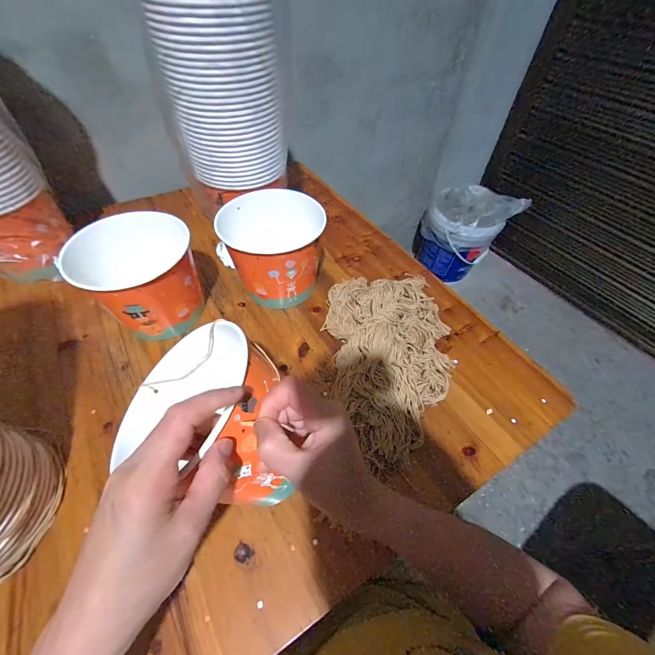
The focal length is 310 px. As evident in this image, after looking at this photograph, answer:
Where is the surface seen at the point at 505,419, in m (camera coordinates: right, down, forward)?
(0.243, 0.126, 0.417)

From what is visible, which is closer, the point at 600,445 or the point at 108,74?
the point at 108,74

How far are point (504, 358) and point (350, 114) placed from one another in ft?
2.97

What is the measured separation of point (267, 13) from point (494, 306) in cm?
146.2

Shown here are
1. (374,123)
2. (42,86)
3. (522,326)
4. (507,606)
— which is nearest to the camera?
(507,606)

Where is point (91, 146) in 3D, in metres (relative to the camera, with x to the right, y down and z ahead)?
(-0.516, -0.398, 0.669)

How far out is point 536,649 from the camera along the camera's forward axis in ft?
0.81

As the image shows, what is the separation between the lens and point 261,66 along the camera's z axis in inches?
16.49

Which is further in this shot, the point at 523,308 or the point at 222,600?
the point at 523,308

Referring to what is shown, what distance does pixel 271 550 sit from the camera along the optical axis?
0.33m

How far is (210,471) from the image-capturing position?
202mm

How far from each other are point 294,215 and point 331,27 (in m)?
0.71

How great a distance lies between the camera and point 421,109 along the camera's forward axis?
1.06 m

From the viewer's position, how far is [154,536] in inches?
6.61

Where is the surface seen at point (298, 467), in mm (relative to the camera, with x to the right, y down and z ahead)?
(-21, 99, 215)

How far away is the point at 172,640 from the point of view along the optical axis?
0.950 feet

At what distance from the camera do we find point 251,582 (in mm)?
315

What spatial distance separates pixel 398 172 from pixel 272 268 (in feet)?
3.27

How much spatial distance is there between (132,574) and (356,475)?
9.68 inches

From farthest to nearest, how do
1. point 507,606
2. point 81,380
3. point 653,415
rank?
point 653,415, point 81,380, point 507,606

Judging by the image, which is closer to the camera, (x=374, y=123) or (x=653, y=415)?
(x=374, y=123)

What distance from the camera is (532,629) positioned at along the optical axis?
0.25 meters

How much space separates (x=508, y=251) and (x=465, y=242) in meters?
0.44
